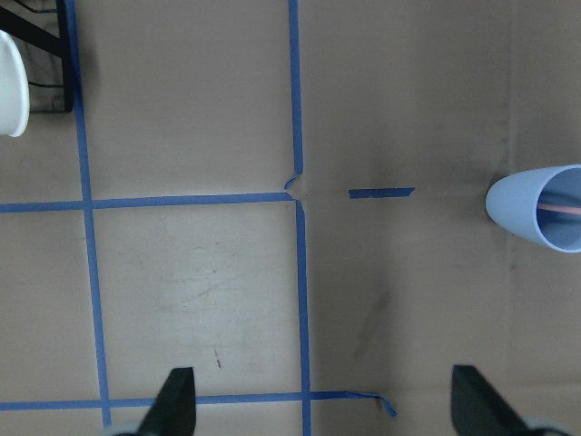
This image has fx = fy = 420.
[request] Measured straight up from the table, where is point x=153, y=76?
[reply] It's 0 mm up.
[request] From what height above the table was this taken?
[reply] It's 474 mm up.
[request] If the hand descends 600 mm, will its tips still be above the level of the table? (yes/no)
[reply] no
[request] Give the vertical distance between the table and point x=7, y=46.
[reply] Its height is 108 mm.
